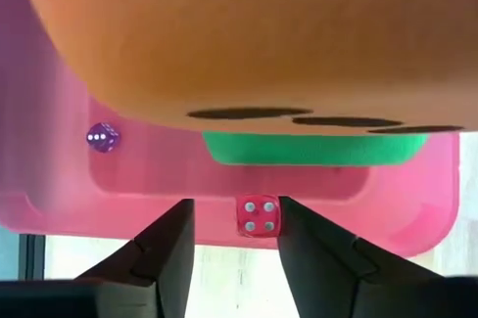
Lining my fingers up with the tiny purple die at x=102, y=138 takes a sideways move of 7.6 centimetres to the left.
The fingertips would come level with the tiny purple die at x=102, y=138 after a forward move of 9.0 centimetres.
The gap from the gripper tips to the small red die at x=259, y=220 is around 1.1 centimetres.
